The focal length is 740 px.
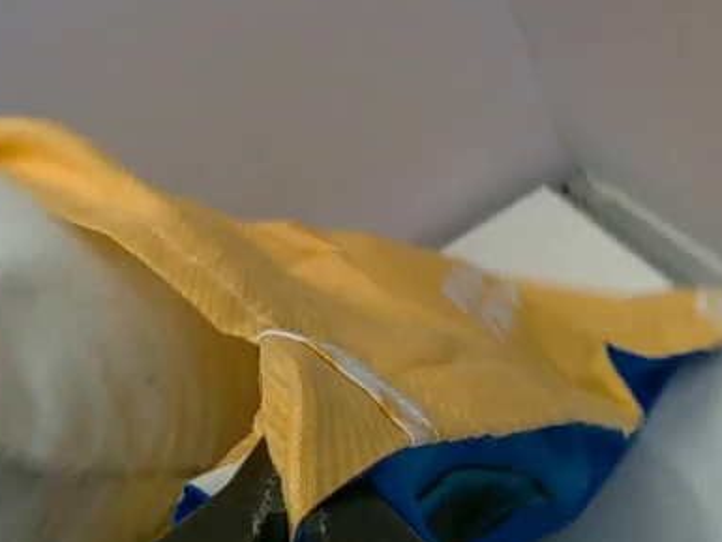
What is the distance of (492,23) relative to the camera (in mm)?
765

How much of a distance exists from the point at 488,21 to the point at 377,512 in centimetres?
73.5

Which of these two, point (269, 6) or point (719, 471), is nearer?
point (719, 471)

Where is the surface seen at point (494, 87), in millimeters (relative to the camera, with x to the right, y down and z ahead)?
(136, -188, 796)

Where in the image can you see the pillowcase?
[501,488]

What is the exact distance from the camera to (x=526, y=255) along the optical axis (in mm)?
784

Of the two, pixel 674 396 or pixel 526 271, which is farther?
pixel 526 271

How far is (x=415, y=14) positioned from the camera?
74.5 cm

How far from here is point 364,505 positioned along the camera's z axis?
95mm

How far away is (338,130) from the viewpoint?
0.780 metres

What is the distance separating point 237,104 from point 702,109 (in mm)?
417

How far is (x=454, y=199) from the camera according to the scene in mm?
844

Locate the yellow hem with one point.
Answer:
(332, 413)

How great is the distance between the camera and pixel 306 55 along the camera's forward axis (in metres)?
0.740

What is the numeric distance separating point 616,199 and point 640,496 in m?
0.355

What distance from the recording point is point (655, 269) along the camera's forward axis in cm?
68.5

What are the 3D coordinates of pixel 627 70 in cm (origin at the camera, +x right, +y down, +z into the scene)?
(20.9, -15.8, 61.3)

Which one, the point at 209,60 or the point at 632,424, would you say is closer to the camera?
the point at 632,424

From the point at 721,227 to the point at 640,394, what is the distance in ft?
0.502
